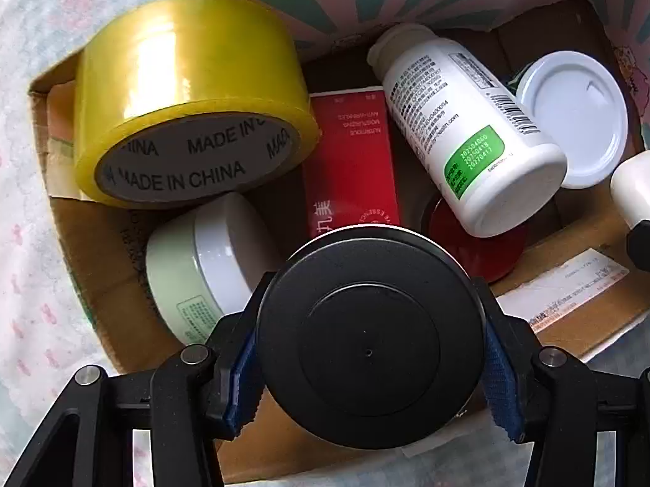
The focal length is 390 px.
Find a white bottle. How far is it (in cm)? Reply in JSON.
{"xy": [469, 135], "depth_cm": 13.5}
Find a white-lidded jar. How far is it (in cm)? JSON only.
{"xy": [573, 116], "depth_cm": 16.9}
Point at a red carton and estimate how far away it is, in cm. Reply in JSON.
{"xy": [353, 166], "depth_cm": 16.8}
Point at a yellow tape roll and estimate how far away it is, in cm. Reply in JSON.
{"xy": [188, 97], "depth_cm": 9.7}
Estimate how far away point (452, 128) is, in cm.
14.1
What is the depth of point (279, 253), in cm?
19.7
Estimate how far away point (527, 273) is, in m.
0.186
